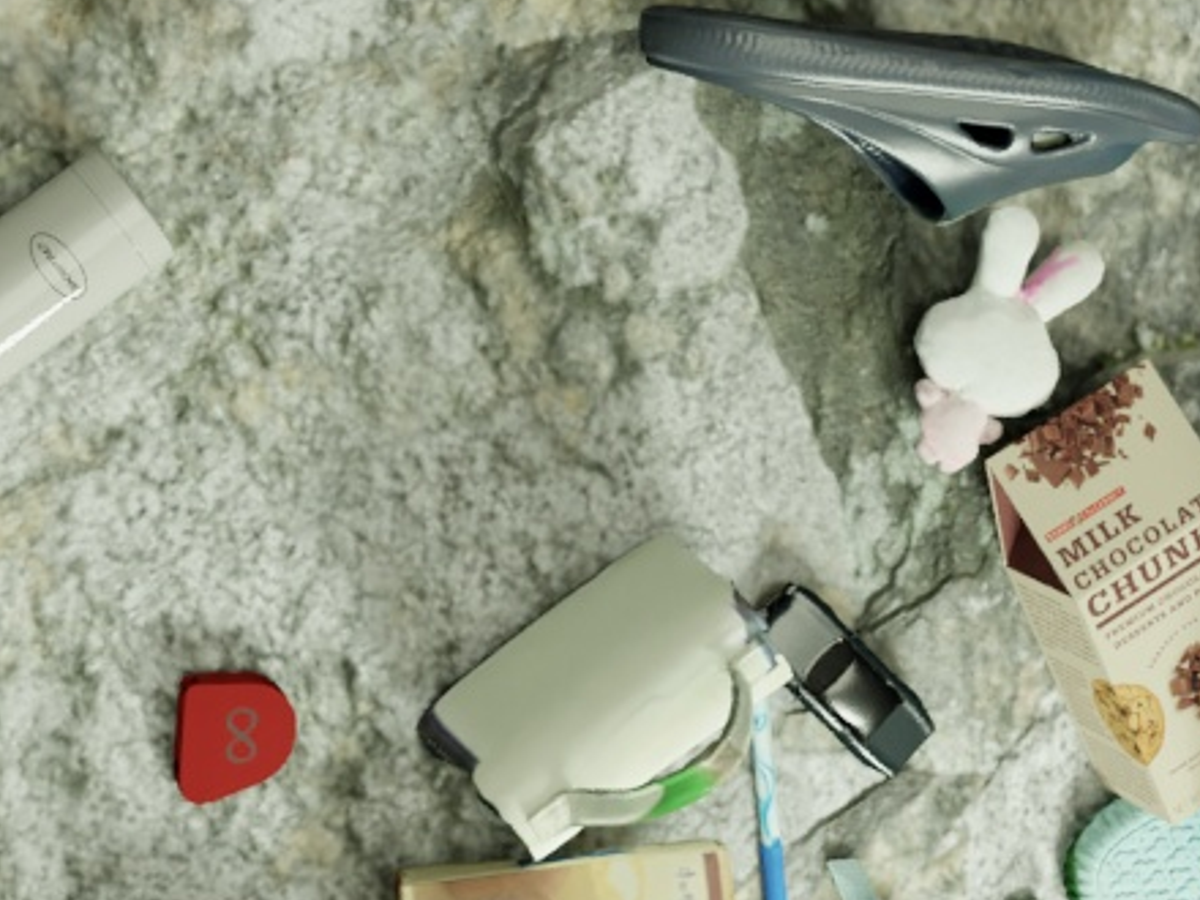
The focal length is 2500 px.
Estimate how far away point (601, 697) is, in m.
1.054
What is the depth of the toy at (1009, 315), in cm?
117.4
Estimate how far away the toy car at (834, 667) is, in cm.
120.0
